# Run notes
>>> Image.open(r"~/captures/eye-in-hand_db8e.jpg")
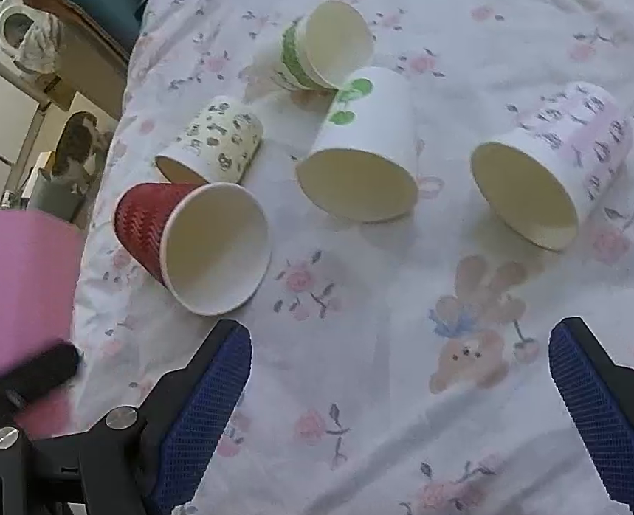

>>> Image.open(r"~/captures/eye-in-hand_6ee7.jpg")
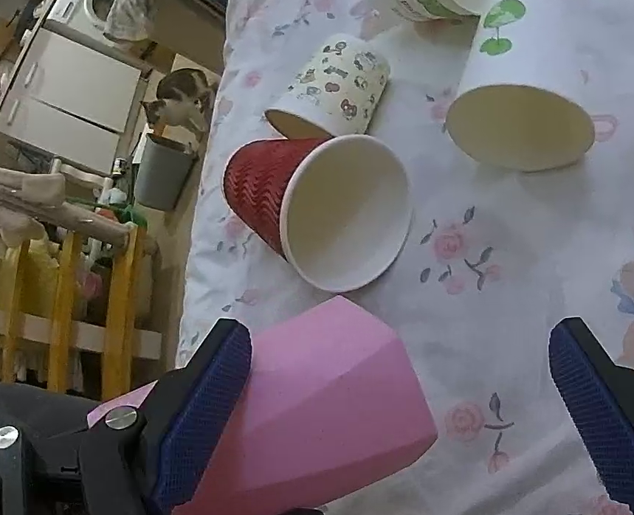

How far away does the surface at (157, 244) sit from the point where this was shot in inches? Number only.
69.3

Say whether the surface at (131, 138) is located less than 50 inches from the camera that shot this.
no

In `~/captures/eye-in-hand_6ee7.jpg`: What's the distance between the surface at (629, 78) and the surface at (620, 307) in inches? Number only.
4.8

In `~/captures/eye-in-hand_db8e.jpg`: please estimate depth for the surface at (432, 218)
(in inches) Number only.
10.6

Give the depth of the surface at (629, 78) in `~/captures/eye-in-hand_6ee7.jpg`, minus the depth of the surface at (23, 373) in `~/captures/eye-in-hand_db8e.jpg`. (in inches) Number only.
1.1

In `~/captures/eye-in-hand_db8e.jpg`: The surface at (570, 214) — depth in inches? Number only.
7.4

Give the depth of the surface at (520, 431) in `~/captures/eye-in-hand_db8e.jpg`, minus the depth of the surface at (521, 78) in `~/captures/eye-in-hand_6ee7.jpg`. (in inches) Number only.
1.2

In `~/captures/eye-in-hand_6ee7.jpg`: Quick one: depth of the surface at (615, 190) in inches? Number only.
7.1

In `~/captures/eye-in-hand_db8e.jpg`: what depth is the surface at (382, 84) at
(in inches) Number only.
10.5

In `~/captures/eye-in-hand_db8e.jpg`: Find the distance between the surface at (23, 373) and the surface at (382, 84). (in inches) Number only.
9.9

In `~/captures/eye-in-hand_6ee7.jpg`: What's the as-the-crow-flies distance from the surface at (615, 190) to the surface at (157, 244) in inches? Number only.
69.5

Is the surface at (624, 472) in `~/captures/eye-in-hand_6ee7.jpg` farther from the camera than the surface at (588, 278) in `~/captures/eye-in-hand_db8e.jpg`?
no

